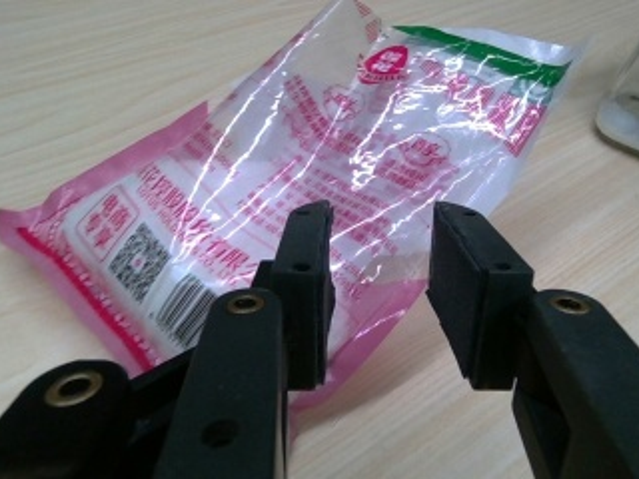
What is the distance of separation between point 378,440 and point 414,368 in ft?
0.101

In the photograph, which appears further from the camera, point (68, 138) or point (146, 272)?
point (68, 138)

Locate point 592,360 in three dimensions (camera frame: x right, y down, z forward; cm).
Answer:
(3.9, 1.7, 5.8)

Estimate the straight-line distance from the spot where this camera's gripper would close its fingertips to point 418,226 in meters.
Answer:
0.051

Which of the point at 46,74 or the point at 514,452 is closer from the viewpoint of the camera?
the point at 514,452

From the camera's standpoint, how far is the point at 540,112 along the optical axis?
0.172 metres

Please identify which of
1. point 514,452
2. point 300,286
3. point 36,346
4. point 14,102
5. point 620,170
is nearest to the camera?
point 300,286

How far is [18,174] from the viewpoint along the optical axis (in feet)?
0.739

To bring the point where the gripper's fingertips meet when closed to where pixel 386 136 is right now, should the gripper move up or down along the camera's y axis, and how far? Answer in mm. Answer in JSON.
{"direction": "up", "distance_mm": 44}

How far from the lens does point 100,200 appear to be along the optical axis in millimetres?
176

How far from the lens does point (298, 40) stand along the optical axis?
0.182 meters

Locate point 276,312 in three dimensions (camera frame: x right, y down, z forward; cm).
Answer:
(-0.7, 1.2, 7.2)

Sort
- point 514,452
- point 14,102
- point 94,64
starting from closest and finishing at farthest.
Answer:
point 514,452 → point 14,102 → point 94,64

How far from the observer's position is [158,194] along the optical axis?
0.537 feet

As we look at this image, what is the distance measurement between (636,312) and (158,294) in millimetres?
200

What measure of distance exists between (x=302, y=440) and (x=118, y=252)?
9.4cm

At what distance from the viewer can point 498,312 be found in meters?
0.078

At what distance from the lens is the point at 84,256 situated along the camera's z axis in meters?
0.171

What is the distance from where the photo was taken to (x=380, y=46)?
0.676 feet

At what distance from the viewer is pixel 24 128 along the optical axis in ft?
0.802

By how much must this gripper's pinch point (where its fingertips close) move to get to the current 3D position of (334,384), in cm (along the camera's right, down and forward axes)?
(-1.3, 4.8, 3.9)

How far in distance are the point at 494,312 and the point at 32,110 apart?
27.3cm

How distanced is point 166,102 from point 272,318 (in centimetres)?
22.7

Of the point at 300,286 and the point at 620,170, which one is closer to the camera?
the point at 300,286

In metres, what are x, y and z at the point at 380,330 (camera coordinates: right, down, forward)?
(0.021, 0.031, 0.149)

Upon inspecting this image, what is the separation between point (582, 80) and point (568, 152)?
0.083m

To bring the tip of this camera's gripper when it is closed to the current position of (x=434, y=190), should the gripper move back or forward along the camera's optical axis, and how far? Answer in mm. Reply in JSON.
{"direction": "forward", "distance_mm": 53}
